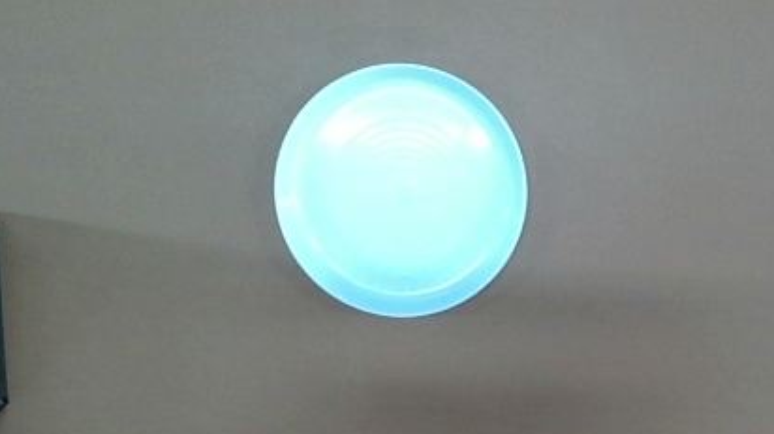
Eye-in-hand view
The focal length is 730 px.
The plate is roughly one hundred eighty-eight millimetres across.
